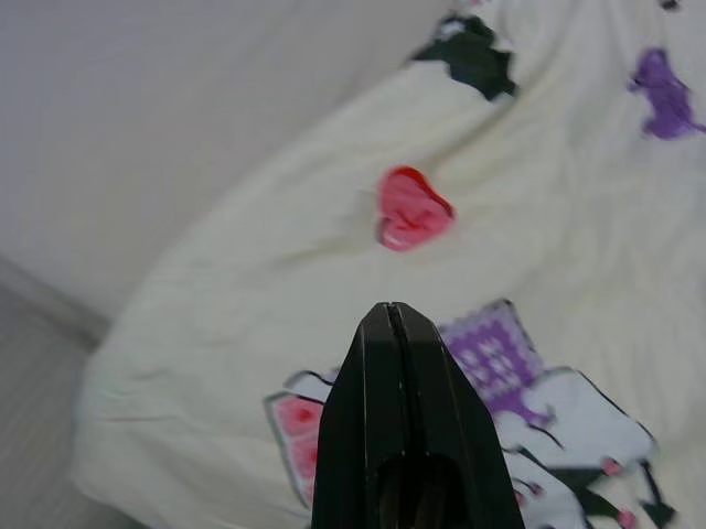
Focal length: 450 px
- Can you estimate how far the pink heart at (x=412, y=207) is from the spot at (x=357, y=64) (mm)?
- 247 mm
- Can you estimate how far the spot at (x=644, y=497) is from the spot at (x=558, y=164) (mm)?
- 252 mm
- Can you estimate how far the spot at (x=211, y=475) is from the spot at (x=520, y=377) (mm)?
- 222 mm
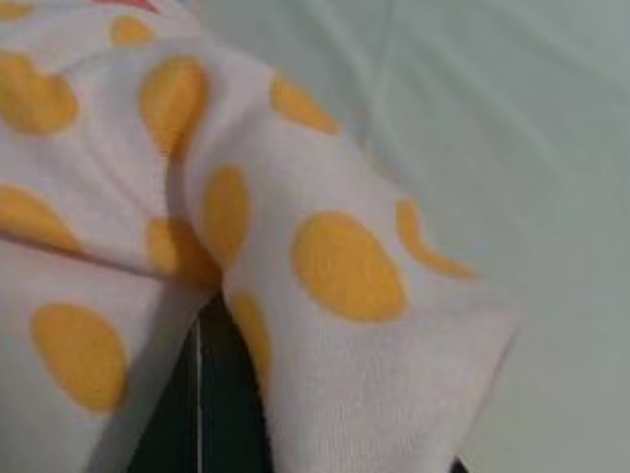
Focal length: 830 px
- Can you estimate how far the spot at (x=278, y=357) is from the spot at (x=135, y=347) (mm)?
- 28 mm
- Can you estimate how far the spot at (x=588, y=435) is from the spot at (x=539, y=149) (mm)?
- 220 mm
- Can you estimate how far the spot at (x=604, y=241) is from the spot at (x=162, y=469) (mm)?
- 508 mm
